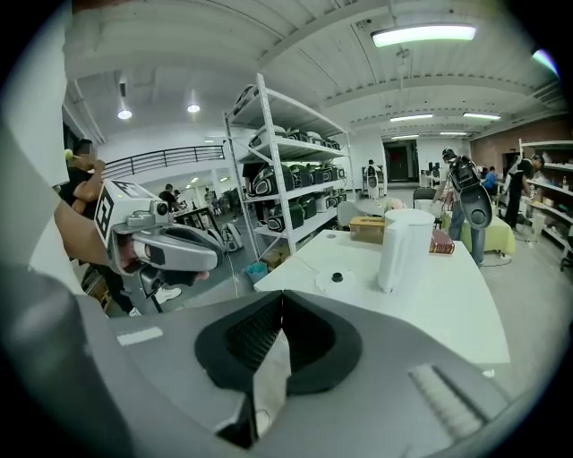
- Say whether the point at [158, 233] sits closer to the lens than the kettle near [400, 250] does.
A: No
B: Yes
- B
- What is the distance between the camera and the point at [238, 112]?
A: 102.9 cm
B: 52.0 cm
- A
- does the point at [393, 236] sit further than 50 cm away from the lens
A: Yes
B: No
- B
- Distance of the point at [306, 225] from the lens?
A: 297.0 cm
B: 138.6 cm
- B
- What's the depth to the point at [222, 162]?
A: 435.5 cm
B: 651.2 cm
- B
- Estimate the camera's range to the point at [303, 190].
A: 61.9 cm
B: 17.5 cm
C: 32.9 cm
D: 116.5 cm
- D
- How far into the scene is the point at [207, 301], counting from the camera?
A: 155.5 cm
B: 106.2 cm
C: 227.6 cm
- B
- how far apart the point at [393, 236] and the kettle near [400, 250]
A: 5.9 cm
B: 11.6 cm
- A
